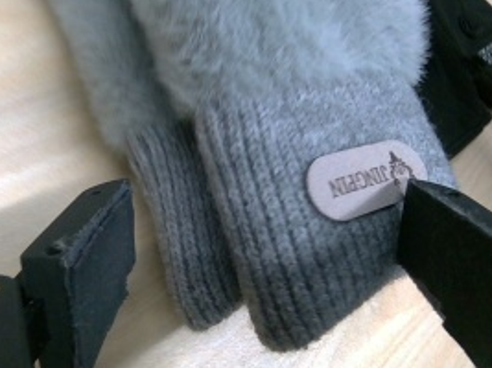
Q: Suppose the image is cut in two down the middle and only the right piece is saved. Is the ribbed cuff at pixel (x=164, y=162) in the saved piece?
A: no
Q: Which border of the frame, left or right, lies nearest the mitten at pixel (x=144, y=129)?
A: left
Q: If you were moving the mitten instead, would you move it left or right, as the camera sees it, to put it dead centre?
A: right
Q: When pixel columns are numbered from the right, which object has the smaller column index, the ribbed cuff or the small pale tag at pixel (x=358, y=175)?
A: the small pale tag
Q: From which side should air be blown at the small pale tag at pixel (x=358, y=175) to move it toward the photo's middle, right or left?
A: right
